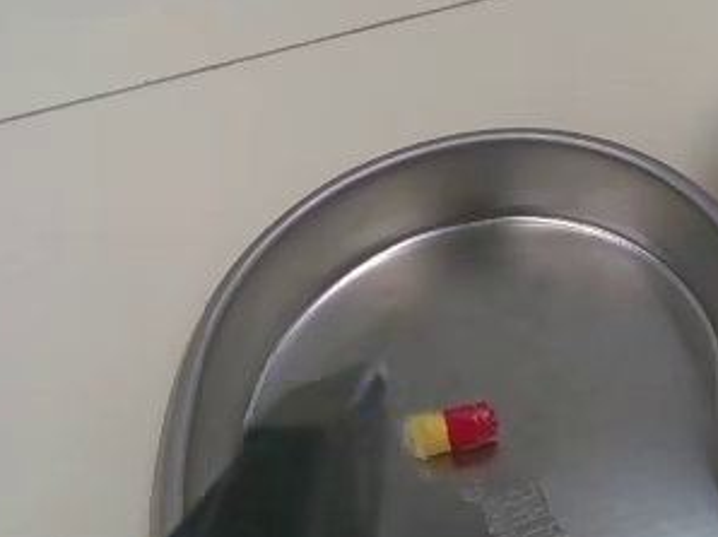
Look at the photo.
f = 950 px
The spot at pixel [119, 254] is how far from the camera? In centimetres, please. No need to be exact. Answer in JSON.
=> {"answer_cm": 23}
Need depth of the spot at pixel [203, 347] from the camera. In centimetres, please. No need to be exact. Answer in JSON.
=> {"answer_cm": 18}
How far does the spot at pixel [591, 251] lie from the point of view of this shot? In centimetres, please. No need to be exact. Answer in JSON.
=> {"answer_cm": 20}
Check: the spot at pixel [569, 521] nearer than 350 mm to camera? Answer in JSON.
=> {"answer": true}
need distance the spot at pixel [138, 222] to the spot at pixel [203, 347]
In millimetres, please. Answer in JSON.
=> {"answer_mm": 64}
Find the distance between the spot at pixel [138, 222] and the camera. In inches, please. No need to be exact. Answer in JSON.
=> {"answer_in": 9}
